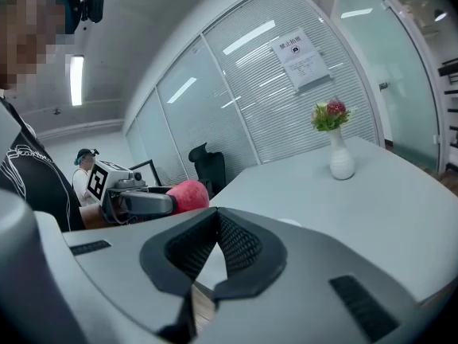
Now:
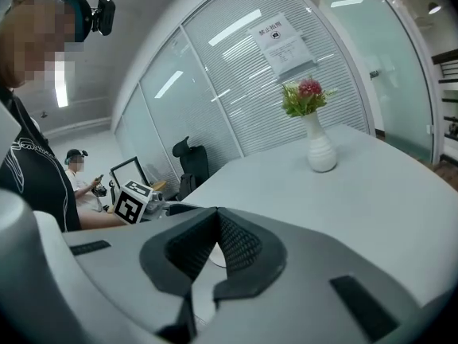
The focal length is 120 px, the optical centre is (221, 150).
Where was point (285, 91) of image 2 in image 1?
[315, 109]
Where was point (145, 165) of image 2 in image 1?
[157, 168]
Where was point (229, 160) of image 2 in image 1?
[246, 167]
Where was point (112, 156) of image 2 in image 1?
[122, 157]
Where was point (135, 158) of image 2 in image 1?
[150, 161]
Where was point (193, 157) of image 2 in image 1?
[209, 162]
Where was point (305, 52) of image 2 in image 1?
[323, 67]
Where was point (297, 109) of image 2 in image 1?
[325, 125]
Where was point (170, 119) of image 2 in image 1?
[187, 125]
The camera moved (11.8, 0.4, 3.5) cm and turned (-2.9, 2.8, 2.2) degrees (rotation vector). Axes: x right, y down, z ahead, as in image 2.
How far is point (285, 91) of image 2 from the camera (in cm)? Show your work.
Same point in image 1: (315, 109)
Lens distortion: too large to triangulate
Depth by eye ≈ 31.2 cm
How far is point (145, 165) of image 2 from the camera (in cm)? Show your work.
Same point in image 1: (157, 168)
Lens distortion: too large to triangulate
Depth by eye ≈ 224.8 cm
